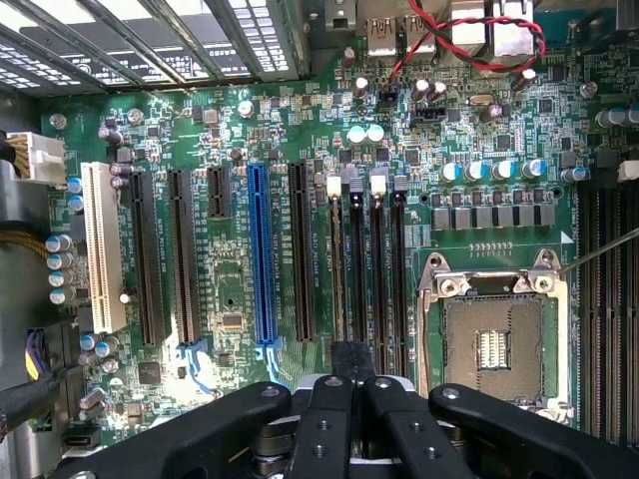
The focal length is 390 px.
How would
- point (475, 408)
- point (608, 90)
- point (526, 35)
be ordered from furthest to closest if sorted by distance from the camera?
point (608, 90) > point (526, 35) > point (475, 408)

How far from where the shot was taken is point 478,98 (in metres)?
0.196

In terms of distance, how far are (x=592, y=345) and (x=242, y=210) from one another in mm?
195

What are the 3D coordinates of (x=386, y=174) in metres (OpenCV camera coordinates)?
(0.034, -0.035, 0.198)

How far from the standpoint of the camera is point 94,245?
195 mm

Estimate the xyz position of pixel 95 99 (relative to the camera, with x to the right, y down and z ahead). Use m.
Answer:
(-0.118, -0.077, 0.206)

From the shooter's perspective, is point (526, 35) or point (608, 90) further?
point (608, 90)

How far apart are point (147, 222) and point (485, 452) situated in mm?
181

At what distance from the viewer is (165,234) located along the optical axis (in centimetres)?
20.9

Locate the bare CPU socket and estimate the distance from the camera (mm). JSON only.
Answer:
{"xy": [493, 345], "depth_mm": 202}

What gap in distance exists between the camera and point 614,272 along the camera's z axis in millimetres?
198

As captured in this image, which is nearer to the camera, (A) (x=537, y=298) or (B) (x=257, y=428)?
(B) (x=257, y=428)

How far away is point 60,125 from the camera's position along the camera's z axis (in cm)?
20.6

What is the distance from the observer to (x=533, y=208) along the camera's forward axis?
194mm

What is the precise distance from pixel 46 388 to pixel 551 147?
257 millimetres

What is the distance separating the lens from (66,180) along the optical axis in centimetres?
20.8

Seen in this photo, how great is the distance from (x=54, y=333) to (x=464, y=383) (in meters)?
0.210

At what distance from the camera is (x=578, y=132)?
19.6 cm
